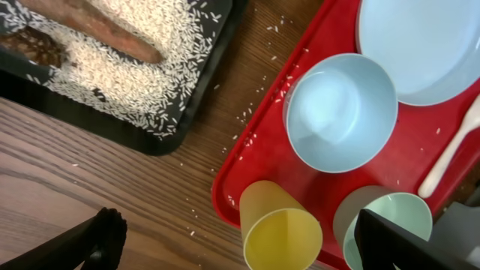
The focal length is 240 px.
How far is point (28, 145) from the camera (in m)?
0.247
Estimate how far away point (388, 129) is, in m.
0.253
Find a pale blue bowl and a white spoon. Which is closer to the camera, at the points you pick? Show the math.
Pale blue bowl: at (340, 109), depth ≈ 28.6 cm
White spoon: at (436, 175), depth ≈ 33.0 cm
Depths: 28.6 < 33.0
Answer: pale blue bowl
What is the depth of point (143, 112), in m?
0.253
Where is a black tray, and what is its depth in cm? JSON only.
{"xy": [24, 92], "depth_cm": 21.9}
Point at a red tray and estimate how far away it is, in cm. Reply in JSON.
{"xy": [264, 160], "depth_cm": 28.9}
